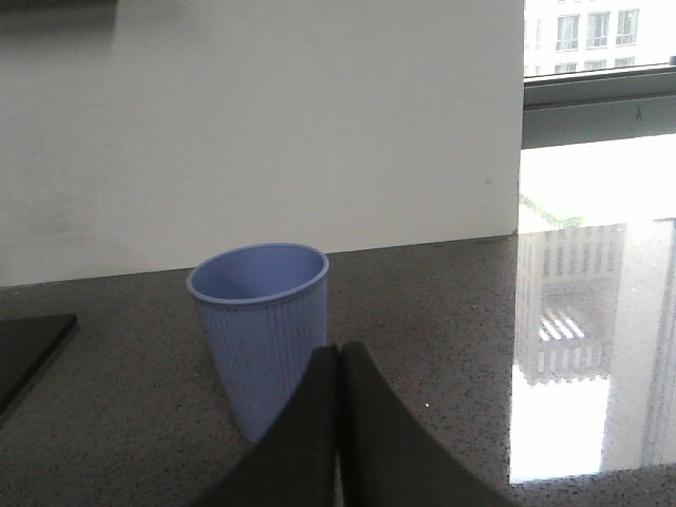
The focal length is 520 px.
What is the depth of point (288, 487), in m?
0.065
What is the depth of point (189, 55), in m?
0.514
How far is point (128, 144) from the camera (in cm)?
54.4
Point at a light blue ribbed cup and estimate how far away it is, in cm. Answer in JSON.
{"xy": [285, 322], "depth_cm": 27.4}
